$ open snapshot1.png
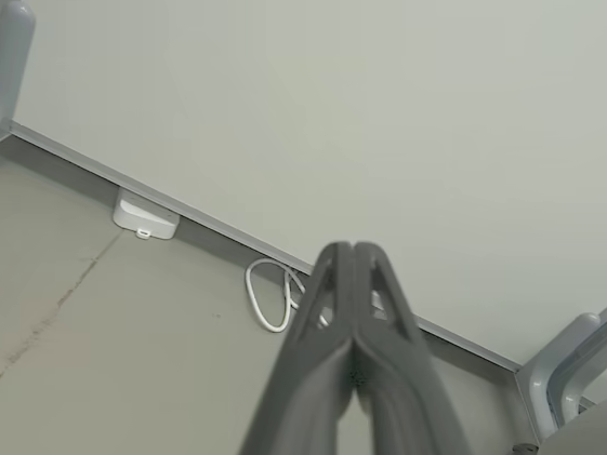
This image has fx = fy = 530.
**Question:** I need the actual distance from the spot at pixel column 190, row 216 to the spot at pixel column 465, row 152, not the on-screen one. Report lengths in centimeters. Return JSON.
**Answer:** {"result_cm": 41.8}

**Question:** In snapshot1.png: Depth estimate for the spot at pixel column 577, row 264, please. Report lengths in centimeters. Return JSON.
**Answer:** {"result_cm": 79.0}

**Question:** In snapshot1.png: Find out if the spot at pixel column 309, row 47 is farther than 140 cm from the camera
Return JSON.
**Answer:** {"result": false}

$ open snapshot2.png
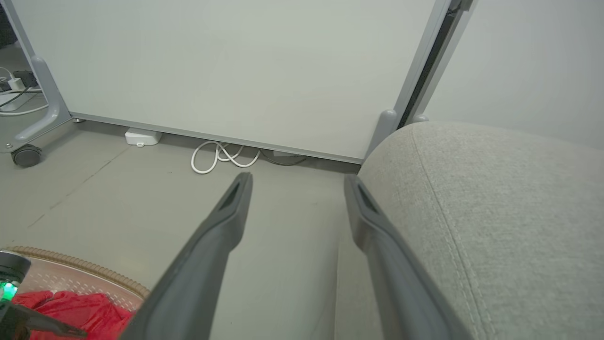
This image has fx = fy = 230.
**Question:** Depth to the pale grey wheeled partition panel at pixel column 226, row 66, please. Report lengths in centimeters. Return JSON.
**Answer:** {"result_cm": 55.1}

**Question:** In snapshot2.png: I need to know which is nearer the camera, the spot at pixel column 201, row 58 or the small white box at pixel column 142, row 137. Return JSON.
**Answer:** {"result": "spot at pixel column 201, row 58"}

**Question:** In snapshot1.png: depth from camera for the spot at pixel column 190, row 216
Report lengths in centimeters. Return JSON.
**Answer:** {"result_cm": 82.2}

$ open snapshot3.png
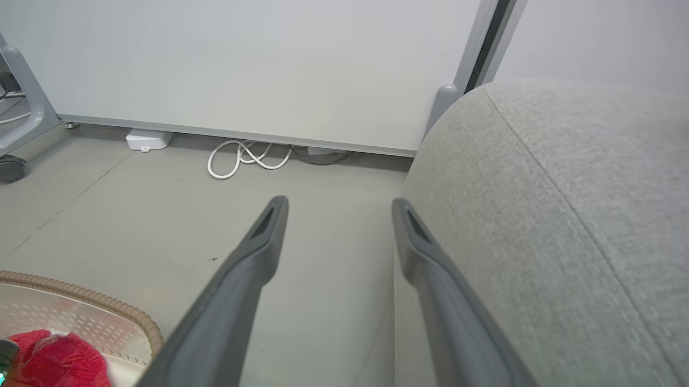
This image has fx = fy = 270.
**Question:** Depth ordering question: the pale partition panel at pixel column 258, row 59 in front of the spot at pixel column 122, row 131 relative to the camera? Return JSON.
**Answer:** {"result": true}

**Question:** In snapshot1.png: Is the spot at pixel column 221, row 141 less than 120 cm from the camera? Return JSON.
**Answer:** {"result": true}

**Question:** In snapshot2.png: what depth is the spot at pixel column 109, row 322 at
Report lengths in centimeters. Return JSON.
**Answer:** {"result_cm": 30.1}

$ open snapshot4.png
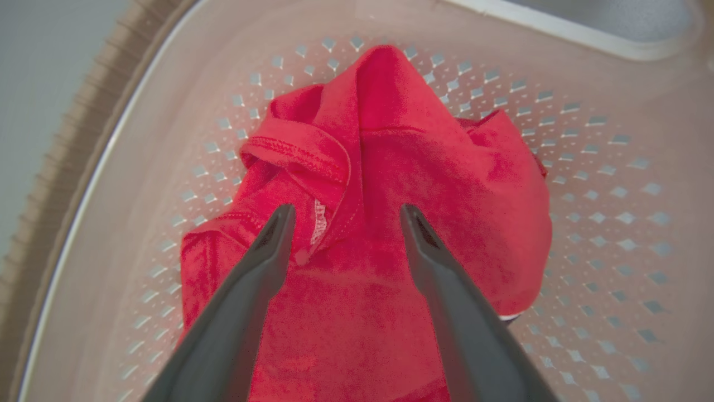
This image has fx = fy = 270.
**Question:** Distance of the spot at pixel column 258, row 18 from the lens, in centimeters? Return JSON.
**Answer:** {"result_cm": 10.8}

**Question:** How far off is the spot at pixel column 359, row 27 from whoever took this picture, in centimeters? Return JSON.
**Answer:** {"result_cm": 11.9}

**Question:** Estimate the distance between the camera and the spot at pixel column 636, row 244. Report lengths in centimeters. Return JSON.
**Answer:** {"result_cm": 11.3}

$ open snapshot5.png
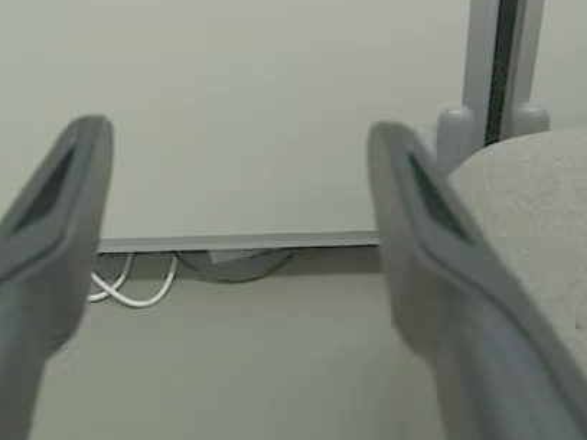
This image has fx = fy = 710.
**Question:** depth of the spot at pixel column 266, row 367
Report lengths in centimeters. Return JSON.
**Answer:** {"result_cm": 80.9}

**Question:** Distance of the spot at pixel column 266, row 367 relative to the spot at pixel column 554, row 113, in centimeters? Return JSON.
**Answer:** {"result_cm": 42.4}

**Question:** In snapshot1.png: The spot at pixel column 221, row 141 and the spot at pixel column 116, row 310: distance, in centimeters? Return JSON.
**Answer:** {"result_cm": 26.6}

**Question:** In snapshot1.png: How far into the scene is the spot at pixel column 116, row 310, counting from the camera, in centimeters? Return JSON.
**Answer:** {"result_cm": 71.9}

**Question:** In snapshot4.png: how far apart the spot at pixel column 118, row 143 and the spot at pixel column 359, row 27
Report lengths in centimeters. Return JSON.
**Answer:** {"result_cm": 10.7}

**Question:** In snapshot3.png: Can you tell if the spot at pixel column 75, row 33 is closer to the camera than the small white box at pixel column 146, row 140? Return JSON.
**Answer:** {"result": true}

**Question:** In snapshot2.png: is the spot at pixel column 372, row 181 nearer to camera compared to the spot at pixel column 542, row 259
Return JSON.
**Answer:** {"result": false}

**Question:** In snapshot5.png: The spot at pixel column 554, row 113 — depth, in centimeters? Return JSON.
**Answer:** {"result_cm": 78.9}

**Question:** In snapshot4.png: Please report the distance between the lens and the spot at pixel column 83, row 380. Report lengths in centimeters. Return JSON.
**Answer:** {"result_cm": 11.0}

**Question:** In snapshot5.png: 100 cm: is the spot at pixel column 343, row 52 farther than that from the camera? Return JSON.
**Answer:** {"result": false}

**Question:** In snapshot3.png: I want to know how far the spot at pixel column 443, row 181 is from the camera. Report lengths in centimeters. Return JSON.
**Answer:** {"result_cm": 22.7}

